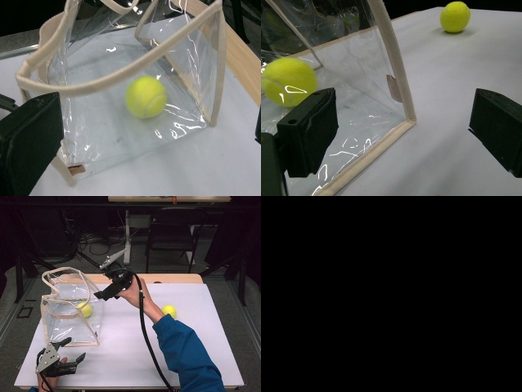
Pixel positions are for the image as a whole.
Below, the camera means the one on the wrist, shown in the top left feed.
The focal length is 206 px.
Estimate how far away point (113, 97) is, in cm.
37.6
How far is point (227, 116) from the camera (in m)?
0.360
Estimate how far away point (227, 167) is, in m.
0.314
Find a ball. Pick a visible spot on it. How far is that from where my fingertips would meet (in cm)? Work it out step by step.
Where the fingertips would meet: at (157, 99), depth ~ 11.2 cm
Ball: at (145, 97), depth ~ 33.2 cm
Ahead = object depth - fingertip depth = 33.2 - 11.2 = 22.0 cm
Right of the fingertips ~ -0.3 cm
Down from the fingertips ~ 1.0 cm
Total distance = sqrt(ahead**2 + right**2 + down**2) = sqrt(22.0**2 + (-0.3)**2 + 1.0**2) = 22.0 cm
